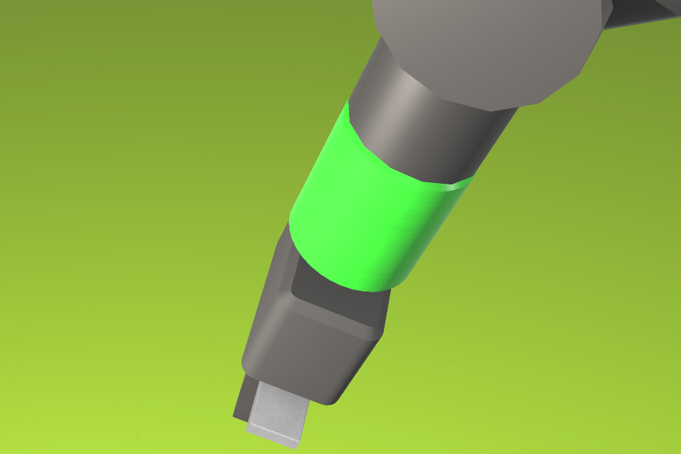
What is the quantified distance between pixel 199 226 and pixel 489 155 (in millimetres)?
665

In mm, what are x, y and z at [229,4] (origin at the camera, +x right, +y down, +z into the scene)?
(-303, -606, 2788)

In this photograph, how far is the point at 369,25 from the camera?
272.2 cm

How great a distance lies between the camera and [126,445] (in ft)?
5.015

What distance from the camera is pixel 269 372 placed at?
1.239 feet

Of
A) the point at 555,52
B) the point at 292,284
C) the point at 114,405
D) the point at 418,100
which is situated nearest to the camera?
the point at 555,52

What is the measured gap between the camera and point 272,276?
398 millimetres

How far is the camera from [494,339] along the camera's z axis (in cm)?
175.1

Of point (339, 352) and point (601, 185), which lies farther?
point (601, 185)

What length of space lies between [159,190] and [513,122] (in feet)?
2.712

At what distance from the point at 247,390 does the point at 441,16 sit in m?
0.217

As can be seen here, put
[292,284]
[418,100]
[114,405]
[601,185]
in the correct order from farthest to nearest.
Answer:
[601,185] → [114,405] → [292,284] → [418,100]

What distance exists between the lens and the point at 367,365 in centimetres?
168.7

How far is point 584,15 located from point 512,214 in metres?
1.814

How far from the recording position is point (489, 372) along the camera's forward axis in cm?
168.7

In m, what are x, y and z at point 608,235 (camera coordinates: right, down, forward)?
(0.526, 0.016, 2.008)

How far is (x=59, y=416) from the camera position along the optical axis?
5.152 feet

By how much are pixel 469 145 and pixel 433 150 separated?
0.012 m

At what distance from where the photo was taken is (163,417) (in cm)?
157.7

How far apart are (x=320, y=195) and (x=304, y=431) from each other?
1.261 m

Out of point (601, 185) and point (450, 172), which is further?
point (601, 185)

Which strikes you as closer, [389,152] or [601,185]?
[389,152]

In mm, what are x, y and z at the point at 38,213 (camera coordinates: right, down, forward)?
(-587, -27, 1987)
